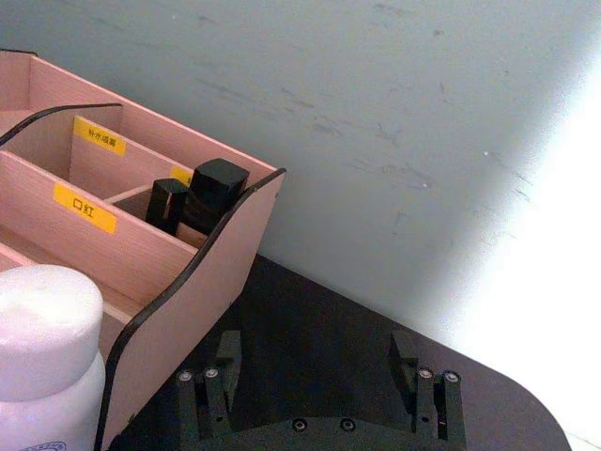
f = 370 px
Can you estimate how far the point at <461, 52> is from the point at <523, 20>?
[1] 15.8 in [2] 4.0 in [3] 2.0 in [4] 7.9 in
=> [3] 2.0 in
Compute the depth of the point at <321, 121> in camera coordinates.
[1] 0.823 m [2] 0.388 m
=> [2] 0.388 m
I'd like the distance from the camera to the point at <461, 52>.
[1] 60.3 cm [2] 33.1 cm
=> [2] 33.1 cm
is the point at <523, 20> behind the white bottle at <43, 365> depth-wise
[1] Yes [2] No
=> [1] Yes
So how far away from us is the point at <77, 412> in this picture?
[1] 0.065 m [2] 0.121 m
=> [2] 0.121 m
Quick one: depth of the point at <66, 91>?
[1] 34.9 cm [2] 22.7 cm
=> [1] 34.9 cm
